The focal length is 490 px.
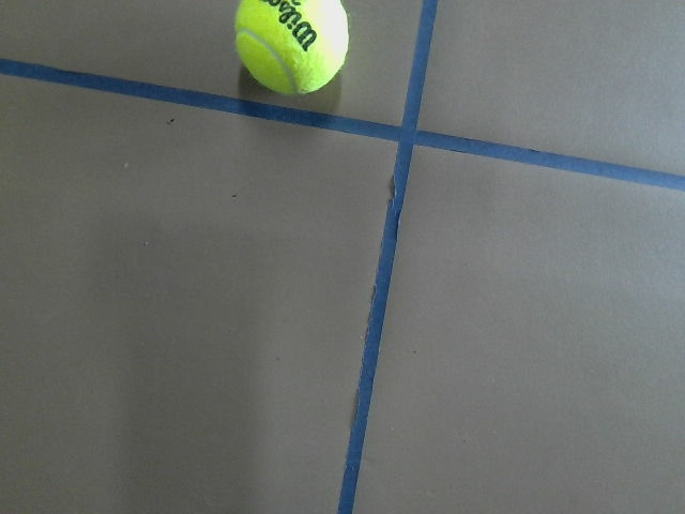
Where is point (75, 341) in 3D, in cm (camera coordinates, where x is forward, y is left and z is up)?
(33.5, 18.2, -5.8)

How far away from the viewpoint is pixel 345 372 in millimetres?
343

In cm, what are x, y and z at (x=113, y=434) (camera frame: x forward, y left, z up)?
(33.8, 15.7, -12.2)

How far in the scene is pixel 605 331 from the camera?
1.147ft

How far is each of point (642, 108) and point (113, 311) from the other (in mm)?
392

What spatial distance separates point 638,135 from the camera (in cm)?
34.7

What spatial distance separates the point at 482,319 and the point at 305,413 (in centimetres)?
13.9

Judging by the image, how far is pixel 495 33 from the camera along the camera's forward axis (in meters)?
0.341

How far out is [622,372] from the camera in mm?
351

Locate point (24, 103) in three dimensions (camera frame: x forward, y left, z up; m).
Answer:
(0.330, 0.214, 0.102)

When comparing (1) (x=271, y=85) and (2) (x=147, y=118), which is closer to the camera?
(1) (x=271, y=85)

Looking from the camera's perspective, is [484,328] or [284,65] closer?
[284,65]

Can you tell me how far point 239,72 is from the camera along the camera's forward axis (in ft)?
1.099

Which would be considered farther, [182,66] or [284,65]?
[182,66]

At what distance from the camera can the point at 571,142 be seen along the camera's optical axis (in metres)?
0.345

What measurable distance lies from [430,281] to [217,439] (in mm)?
183

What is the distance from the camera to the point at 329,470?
34.5 centimetres

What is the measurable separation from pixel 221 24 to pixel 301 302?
0.196m

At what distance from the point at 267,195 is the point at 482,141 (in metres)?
0.153

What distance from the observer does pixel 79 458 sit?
13.30 inches

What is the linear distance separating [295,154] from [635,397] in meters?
0.295
